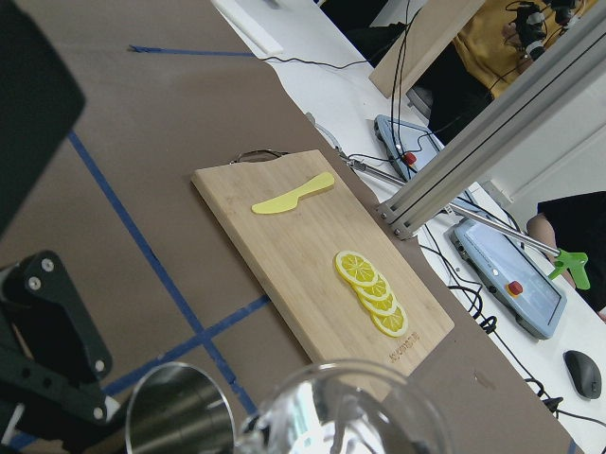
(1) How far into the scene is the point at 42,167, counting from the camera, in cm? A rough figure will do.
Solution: 10 cm
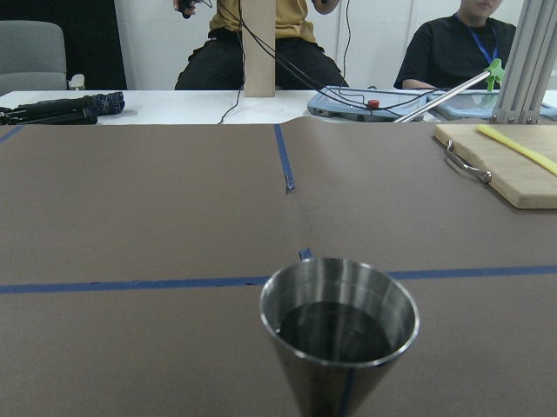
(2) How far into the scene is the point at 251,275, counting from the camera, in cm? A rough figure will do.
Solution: 32 cm
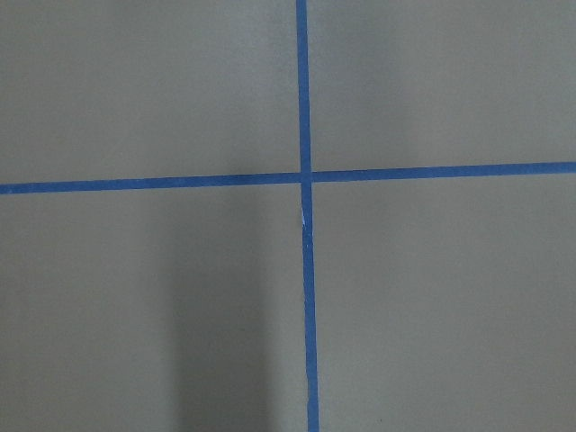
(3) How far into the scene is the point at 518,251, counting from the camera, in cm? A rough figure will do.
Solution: 37 cm
